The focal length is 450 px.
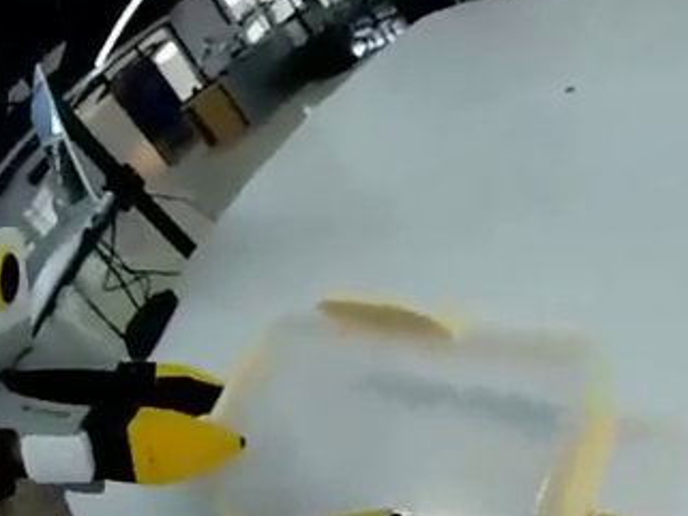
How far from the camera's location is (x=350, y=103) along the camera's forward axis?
0.73 meters

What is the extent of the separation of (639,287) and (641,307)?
13mm

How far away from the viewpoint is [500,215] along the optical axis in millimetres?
306

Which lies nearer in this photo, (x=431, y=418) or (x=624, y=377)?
(x=624, y=377)

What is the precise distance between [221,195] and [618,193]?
3620 mm

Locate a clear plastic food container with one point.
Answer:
[423, 452]

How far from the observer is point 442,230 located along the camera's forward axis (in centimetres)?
33.2

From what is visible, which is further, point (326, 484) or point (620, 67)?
point (620, 67)

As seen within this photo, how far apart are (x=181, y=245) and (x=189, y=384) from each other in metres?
0.71

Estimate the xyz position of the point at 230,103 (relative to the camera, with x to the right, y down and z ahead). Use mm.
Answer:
(-1303, -1649, 4637)

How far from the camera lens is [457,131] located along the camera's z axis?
1.435ft

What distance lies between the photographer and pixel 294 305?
380 millimetres

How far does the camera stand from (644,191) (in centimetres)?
24.2

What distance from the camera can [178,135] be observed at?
18.573 feet

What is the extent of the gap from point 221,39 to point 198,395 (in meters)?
5.64

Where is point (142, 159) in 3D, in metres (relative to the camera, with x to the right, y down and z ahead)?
(-2.700, -1.313, 5.458)

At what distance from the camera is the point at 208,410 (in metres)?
0.23

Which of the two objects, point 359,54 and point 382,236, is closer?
point 382,236
